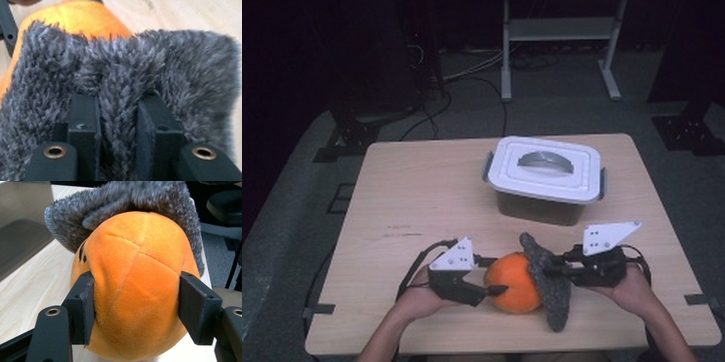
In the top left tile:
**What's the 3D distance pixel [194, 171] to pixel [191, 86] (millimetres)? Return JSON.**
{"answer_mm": 41}

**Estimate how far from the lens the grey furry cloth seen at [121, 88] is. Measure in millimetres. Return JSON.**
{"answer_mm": 88}

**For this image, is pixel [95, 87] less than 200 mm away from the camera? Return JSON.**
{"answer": true}

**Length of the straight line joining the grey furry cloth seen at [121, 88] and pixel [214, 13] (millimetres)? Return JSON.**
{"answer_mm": 361}

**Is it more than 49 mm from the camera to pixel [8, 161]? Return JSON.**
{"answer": true}

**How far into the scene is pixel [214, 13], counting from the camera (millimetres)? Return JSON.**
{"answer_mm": 406}

